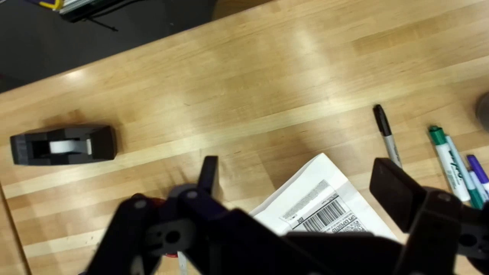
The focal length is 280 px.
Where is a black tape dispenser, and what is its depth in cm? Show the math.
Location: (80, 144)
Edge pixels: (61, 128), (65, 164)
Apparent span = sqrt((65 - 61)**2 + (164 - 128)**2) = 36 px
Real span ~ 6.1 cm
Distance = focal length * real span / apparent span = 280 * 6.1 / 36 = 47.4 cm
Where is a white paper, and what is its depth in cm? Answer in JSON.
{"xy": [316, 204], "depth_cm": 38.6}
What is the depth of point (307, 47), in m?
0.455
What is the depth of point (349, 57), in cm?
44.8
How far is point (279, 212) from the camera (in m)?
0.374
